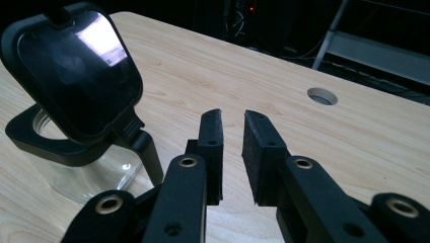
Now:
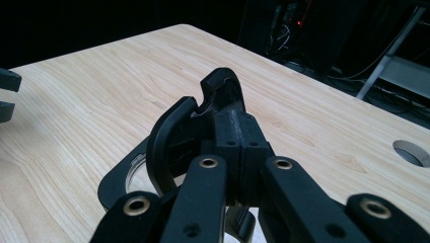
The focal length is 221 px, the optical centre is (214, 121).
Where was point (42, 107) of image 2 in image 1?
out of view
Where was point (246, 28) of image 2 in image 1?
[200, 17]
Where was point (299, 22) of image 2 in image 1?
[252, 8]
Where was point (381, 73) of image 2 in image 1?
[328, 47]
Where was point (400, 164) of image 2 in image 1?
[310, 105]
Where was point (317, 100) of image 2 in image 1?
[246, 64]
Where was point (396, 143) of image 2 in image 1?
[310, 90]
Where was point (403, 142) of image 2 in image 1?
[317, 89]
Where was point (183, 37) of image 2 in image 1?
[122, 23]
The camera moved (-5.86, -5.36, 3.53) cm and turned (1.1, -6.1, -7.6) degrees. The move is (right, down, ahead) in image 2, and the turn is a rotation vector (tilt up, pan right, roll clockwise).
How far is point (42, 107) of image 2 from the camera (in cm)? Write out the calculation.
Match in image 1: out of view, so can't triangulate
Depth by eye ≈ 29.9 cm
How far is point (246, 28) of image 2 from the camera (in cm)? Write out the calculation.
Match in image 1: (200, 17)
Lens distortion: small
Without the rotation = (200, 17) rotated by (-1.1, 6.1, 7.6) degrees = (237, 23)
Shift in x = 237 - 246 = -9 px, too small to triangulate
Depth by eye ≈ 138.8 cm
